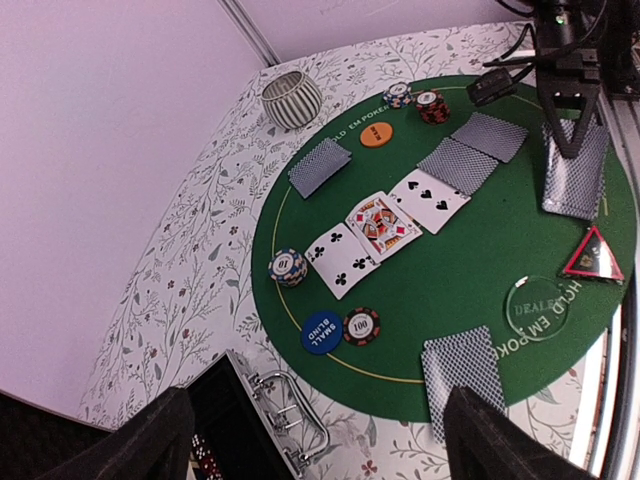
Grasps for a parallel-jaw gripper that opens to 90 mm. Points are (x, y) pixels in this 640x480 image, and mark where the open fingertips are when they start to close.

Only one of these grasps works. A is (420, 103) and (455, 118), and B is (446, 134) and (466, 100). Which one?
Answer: A

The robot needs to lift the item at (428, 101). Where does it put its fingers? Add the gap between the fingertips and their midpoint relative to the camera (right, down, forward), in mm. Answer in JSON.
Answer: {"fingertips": [[412, 119], [455, 108]], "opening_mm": 63, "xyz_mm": [161, -168, 432]}

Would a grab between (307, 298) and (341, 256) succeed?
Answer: No

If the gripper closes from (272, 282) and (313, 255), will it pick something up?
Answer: Yes

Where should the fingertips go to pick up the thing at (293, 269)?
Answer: [[278, 292], [311, 253]]

